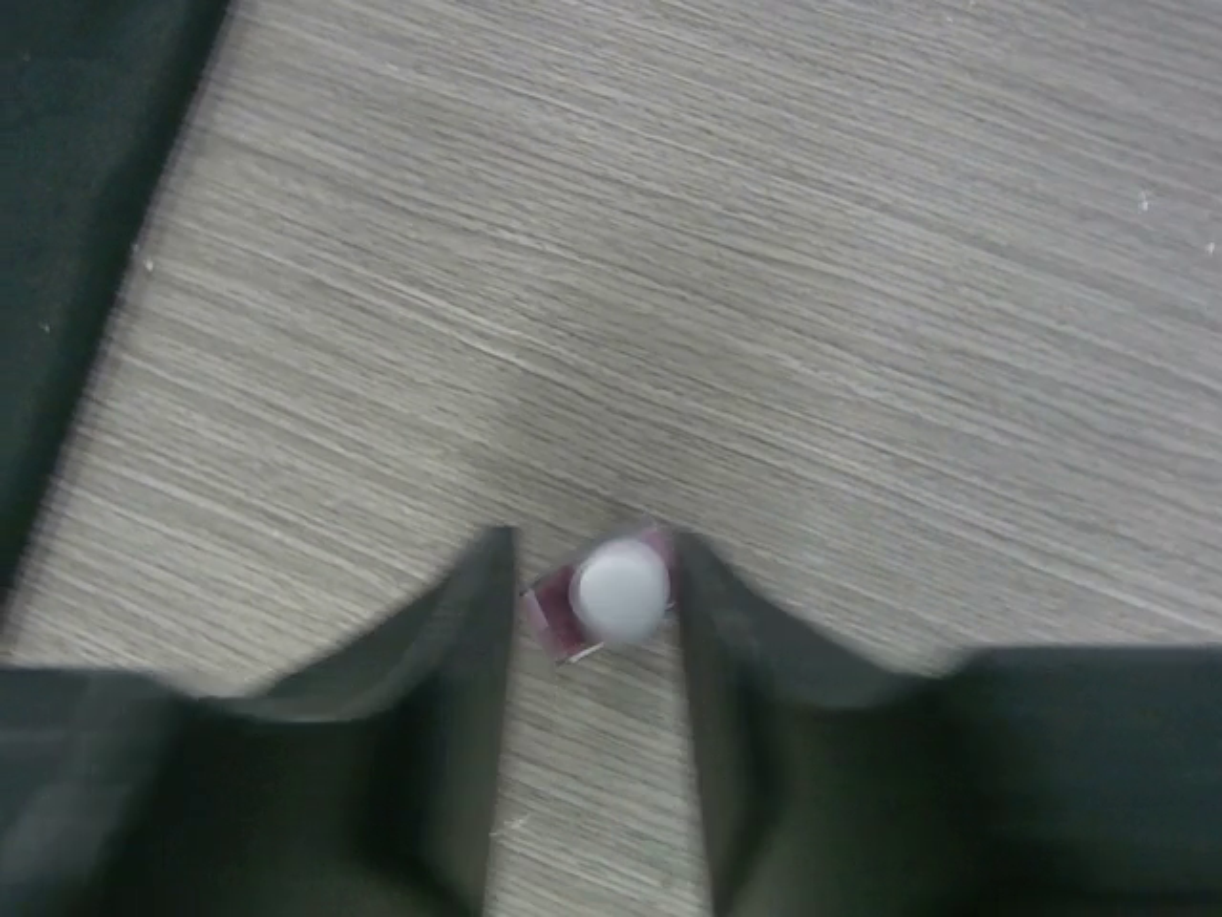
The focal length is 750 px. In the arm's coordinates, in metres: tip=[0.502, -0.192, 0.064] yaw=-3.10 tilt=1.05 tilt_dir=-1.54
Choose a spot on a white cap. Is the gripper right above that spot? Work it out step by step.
White cap: at (621, 583)
Spot straight below the gripper: (596, 562)
Offset right in the image ≈ 0.005 m
Offset up in the image ≈ -0.006 m
Image right, in the arm's axes = (cos(yaw), sin(yaw)) = (cos(-3.10), sin(-3.10)) = (-0.999, -0.042)
Image up, in the arm's axes = (-sin(yaw), cos(yaw)) = (0.042, -0.999)
Move = offset right × image right + offset up × image up = 0.005 × (-0.999, -0.042) + (-0.006) × (0.042, -0.999) = (-0.005, 0.006) m
Target = tip + move = (0.502, -0.192) + (-0.005, 0.006) = (0.497, -0.186) m
Distance to move = √((-0.005)² + 0.006²) = 0.008 m
Lined up (within 0.02 m)? 0.008 < 0.02, so yes
